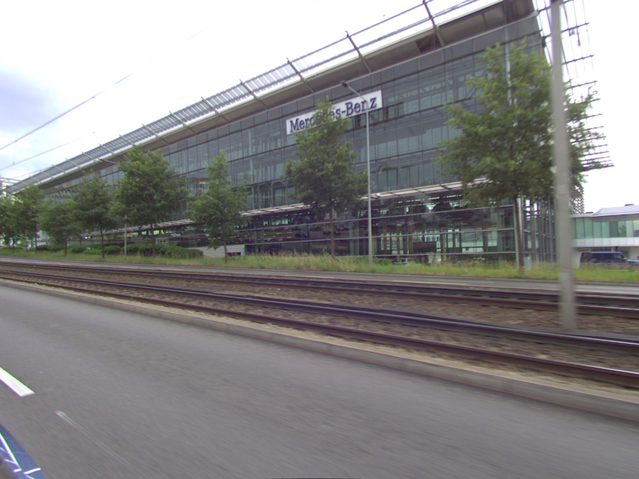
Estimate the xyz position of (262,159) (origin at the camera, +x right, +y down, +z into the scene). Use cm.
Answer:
(-766, -1039, 5325)

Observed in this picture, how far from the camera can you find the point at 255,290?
12.5m

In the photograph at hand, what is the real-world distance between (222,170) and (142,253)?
1077 inches

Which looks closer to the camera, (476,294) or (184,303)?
(476,294)

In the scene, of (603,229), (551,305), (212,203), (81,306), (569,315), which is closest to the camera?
(569,315)

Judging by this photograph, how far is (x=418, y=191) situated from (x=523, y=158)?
50.5 ft

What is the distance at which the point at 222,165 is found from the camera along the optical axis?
111ft

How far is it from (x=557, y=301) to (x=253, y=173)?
153ft

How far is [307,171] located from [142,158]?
26.0 m

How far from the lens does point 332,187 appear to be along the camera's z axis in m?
27.2

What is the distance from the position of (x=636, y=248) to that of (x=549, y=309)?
168ft

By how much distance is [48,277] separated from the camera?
69.7 ft

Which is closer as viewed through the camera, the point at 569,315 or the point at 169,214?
the point at 569,315

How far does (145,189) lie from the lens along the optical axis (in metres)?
44.4

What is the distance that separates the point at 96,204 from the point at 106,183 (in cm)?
496

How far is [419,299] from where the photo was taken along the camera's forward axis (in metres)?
9.56

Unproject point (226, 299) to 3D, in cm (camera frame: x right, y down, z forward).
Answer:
(-259, 162, 1112)

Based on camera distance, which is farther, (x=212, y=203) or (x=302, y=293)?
(x=212, y=203)

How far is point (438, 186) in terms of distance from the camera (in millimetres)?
33997

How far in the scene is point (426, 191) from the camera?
118 ft

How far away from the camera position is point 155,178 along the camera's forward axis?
4047 centimetres

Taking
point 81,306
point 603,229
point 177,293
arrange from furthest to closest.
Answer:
point 603,229, point 177,293, point 81,306

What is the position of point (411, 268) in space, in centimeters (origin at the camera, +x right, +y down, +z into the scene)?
(545, 170, 2368)
